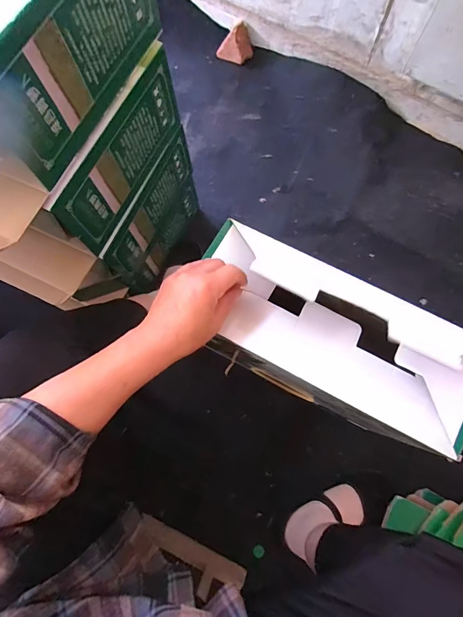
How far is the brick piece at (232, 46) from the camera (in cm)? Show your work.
Endpoints: (243, 22), (218, 59)
Physical span ≈ 11.4 cm
Span in pixels = √((243 - 218)² + (59 - 22)²) = 45 px
Focal length ≈ 350 px
Distance = focal length × physical span / span in pixels = 350 × 11.4 / 45 = 88.7 cm
